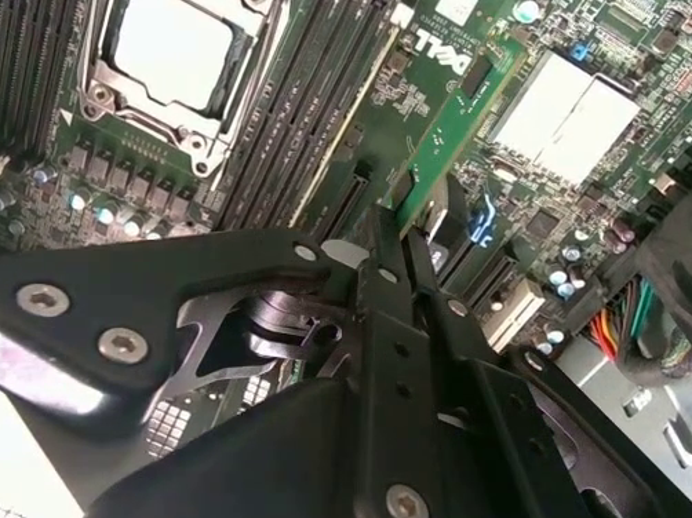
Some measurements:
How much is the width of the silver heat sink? 1.8 inches
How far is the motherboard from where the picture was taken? 8.3 inches
